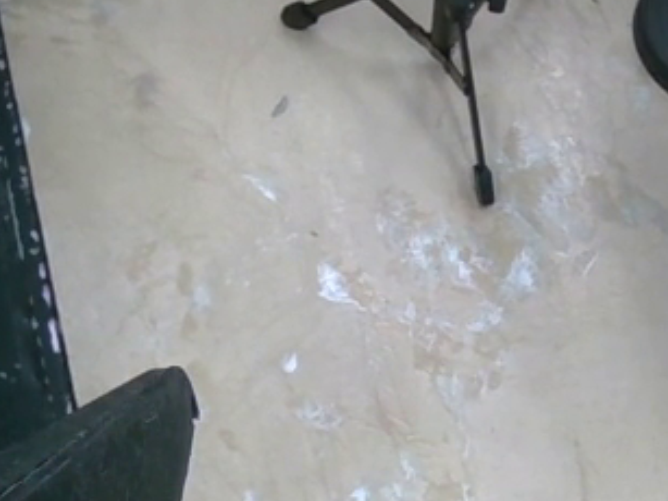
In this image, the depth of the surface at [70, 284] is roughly 52 cm.
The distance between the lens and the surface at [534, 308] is 50 cm.
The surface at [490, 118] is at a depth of 54 cm.
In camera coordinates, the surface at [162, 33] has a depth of 57 cm.
